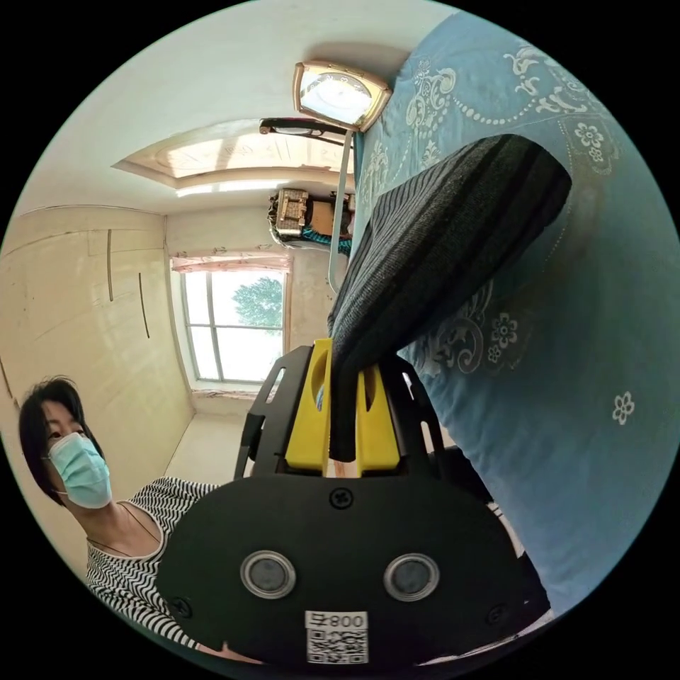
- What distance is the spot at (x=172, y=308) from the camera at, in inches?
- Roughly 108.7 inches.
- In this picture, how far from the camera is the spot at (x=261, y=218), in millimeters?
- About 2472 millimeters.
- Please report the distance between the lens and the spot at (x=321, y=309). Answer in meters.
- It's about 3.256 meters away.
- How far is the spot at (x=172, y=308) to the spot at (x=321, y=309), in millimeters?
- That's roughly 2764 millimeters.
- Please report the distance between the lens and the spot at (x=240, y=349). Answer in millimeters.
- It's about 3604 millimeters away.
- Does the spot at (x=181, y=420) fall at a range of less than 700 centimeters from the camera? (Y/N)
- Y.
